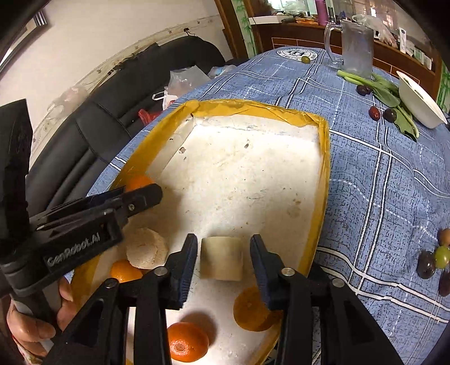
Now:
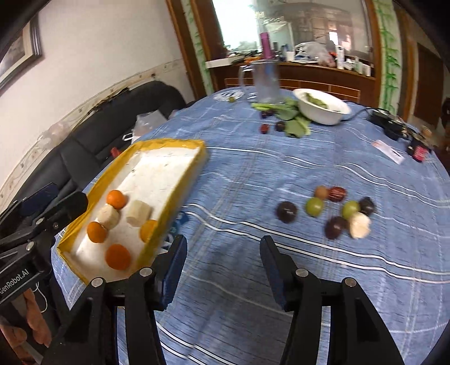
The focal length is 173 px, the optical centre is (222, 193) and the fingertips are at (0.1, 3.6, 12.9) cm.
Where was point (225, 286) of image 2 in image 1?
out of view
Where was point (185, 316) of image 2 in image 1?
out of view
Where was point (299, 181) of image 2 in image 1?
[434, 217]
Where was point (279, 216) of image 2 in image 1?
[420, 271]
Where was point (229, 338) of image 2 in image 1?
out of view
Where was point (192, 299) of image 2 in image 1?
out of view
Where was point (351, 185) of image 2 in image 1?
out of view
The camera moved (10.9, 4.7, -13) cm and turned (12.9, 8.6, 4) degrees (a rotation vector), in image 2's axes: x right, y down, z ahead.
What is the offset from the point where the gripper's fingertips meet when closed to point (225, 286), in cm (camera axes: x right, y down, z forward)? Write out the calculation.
Same point in image 1: out of view, so can't triangulate
Depth by eye: about 15.9 cm
Right of the camera: about 0.3 cm
Down from the camera: about 9.5 cm
From the fingertips = (right, down, depth) - fingertips = (0.3, 9.5, 15.9) - (0.1, 3.6, 12.9) = (0.2, 5.9, 3.0) cm
If I closed now, would that point be between the fingertips? no
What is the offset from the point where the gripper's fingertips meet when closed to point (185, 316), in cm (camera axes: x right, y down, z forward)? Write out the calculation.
Same point in image 1: out of view, so can't triangulate
Depth by eye: about 13.7 cm
Right of the camera: about -3.7 cm
Down from the camera: about 12.1 cm
From the fingertips = (right, down, depth) - fingertips = (-3.7, 12.1, 13.7) - (0.1, 3.6, 12.9) = (-3.8, 8.5, 0.8) cm
If I closed now, would that point be between the fingertips? no
